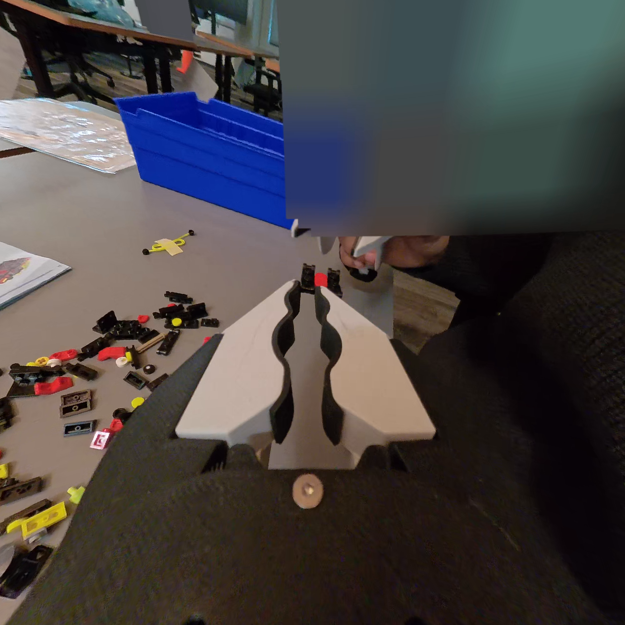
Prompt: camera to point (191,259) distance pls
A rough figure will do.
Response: About 13 inches.

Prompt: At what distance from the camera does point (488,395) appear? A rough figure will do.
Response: About 8 inches.

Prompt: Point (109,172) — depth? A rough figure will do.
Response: About 16 inches.

